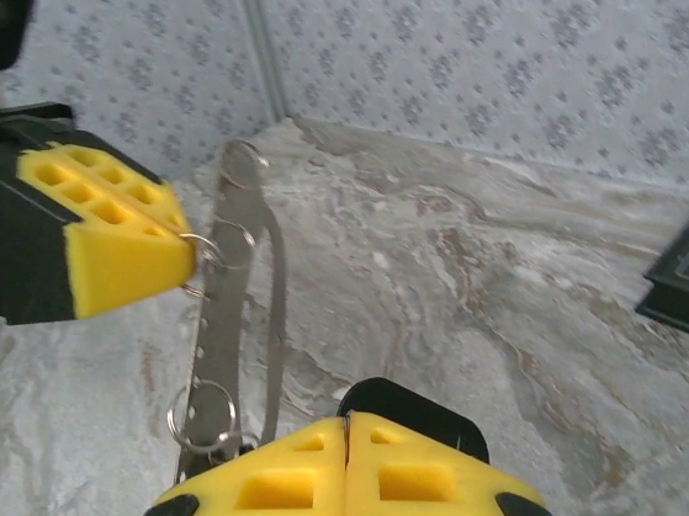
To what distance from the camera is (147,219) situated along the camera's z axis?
0.529 feet

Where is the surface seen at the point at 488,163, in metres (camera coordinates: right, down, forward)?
(0.198, -0.130, 0.663)

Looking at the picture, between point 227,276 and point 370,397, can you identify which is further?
point 227,276

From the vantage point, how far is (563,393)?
0.370 m

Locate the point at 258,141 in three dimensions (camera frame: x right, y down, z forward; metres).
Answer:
(-0.156, -0.211, 0.868)

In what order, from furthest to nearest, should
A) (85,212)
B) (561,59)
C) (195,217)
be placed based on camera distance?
(195,217) > (561,59) > (85,212)

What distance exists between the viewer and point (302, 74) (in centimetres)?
89.4

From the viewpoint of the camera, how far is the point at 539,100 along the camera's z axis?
62.1cm

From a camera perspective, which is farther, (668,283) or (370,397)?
(668,283)

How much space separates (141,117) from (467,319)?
630 mm

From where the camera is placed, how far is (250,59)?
0.901 meters

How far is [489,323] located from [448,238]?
0.447ft

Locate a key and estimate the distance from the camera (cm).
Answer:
(427, 409), 10.7 cm

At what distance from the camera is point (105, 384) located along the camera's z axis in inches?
18.26

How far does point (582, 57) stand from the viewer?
0.559 meters

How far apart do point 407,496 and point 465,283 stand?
1.397ft

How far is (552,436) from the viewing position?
34.5 cm

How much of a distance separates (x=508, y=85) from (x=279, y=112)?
0.488 m
